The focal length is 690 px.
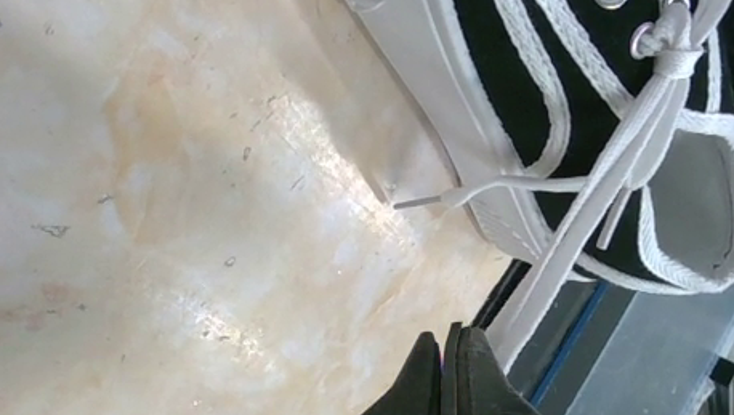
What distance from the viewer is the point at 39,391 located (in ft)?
0.519

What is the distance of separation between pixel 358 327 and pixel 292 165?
72 mm

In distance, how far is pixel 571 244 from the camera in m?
0.154

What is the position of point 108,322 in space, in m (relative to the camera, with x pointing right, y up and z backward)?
(-0.058, -0.027, -0.165)

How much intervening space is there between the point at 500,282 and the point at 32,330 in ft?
0.645

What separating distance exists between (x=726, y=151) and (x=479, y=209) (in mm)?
87

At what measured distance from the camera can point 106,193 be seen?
154 millimetres

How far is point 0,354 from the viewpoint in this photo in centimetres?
14.9

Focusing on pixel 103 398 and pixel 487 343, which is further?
pixel 103 398

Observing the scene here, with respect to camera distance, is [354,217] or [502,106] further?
[354,217]

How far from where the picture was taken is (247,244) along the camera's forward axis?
7.38 inches

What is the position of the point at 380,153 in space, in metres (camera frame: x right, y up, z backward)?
(0.005, 0.016, -0.213)

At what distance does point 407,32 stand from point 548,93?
3.9 cm

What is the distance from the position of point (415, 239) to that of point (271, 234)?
6.6 cm

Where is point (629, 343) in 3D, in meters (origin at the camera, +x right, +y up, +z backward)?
(0.182, -0.094, -0.458)

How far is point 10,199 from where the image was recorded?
5.52 inches

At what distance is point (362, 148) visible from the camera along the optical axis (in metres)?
0.206

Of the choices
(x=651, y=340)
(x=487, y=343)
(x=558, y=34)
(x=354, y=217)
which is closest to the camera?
(x=487, y=343)

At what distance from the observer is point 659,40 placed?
0.170 m

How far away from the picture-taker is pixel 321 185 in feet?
0.653

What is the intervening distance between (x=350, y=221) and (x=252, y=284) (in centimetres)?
3.7

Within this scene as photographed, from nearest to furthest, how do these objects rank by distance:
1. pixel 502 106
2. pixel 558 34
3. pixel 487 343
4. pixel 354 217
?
pixel 487 343 → pixel 558 34 → pixel 502 106 → pixel 354 217

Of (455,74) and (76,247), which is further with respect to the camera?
(455,74)
